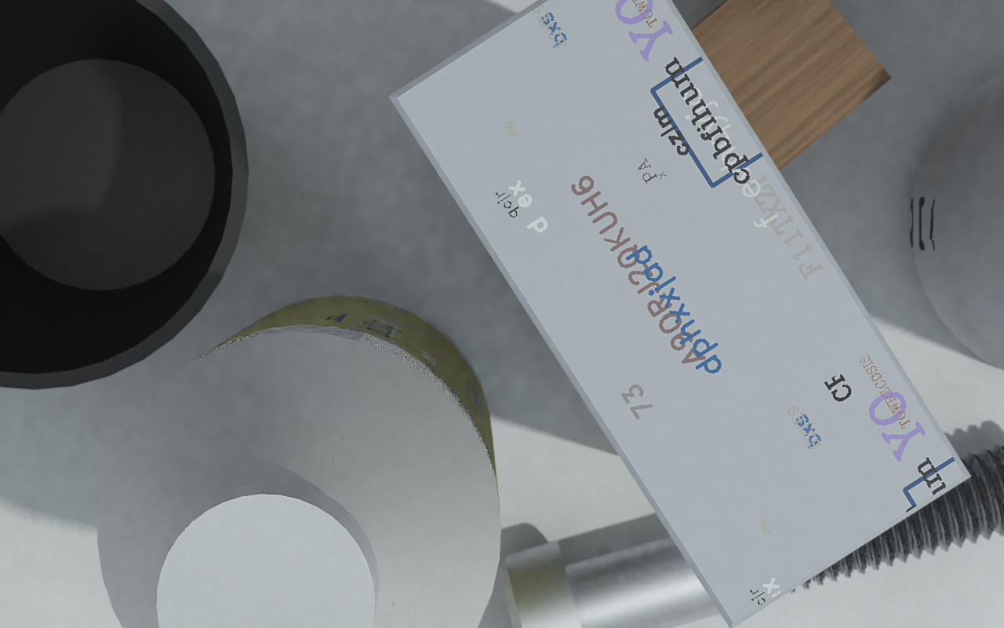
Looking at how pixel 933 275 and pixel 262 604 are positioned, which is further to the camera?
pixel 933 275

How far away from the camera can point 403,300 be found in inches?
18.30

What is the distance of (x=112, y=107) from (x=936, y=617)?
0.220 meters

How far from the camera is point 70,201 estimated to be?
0.458 metres

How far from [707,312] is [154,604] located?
0.328ft

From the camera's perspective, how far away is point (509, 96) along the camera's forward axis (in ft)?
0.923

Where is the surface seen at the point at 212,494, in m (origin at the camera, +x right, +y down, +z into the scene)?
(-0.043, 0.027, 0.304)

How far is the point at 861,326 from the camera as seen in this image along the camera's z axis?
0.932 feet

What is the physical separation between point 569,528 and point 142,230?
11.8 cm

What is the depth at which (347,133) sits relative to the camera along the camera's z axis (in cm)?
46.2

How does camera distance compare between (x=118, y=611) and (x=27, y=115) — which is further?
(x=27, y=115)

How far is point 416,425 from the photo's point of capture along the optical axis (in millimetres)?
326

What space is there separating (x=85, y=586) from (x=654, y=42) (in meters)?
0.241

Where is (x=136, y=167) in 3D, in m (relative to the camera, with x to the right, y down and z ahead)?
(-0.082, -0.033, 0.458)

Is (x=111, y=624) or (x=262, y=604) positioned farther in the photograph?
(x=111, y=624)

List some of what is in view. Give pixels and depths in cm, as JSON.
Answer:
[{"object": "box", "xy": [682, 291], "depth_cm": 28.3}]

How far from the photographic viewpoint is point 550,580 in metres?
0.441

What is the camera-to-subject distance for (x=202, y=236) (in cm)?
44.4
